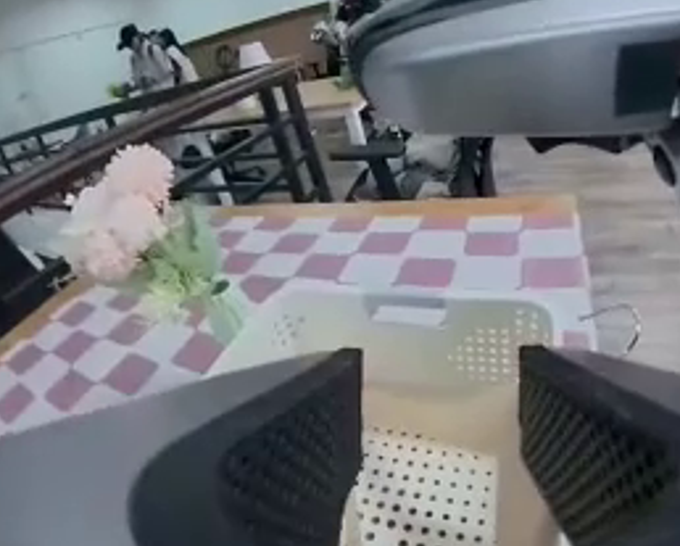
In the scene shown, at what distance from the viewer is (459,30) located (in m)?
0.087

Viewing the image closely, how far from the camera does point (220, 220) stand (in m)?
0.936

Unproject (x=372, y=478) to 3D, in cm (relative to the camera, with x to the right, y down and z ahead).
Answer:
(2.4, 18.7, 36.3)

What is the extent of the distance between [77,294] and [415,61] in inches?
36.54

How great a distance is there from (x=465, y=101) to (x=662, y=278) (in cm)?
167.8

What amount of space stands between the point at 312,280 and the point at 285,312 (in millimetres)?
262

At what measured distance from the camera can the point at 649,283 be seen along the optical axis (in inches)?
50.24

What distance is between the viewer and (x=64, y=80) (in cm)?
473.0

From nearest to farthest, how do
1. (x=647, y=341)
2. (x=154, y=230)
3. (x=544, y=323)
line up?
1. (x=544, y=323)
2. (x=154, y=230)
3. (x=647, y=341)

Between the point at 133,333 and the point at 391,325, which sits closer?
the point at 391,325

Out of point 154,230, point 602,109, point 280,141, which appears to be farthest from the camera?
point 280,141

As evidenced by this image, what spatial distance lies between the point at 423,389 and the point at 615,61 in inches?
13.74

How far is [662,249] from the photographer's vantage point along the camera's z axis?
4.438 ft

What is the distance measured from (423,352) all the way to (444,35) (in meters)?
0.306

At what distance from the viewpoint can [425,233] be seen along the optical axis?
657 millimetres

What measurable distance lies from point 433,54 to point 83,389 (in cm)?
66.5

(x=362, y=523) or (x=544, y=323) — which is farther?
(x=362, y=523)

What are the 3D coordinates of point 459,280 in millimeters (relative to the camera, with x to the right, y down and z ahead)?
(164, 15, 543)

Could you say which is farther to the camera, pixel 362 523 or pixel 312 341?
pixel 312 341

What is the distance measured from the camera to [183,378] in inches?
21.63

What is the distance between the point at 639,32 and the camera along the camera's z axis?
6.8 cm

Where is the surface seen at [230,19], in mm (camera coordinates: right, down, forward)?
(-1733, -3492, 4987)

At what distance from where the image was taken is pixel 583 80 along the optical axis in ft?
0.262
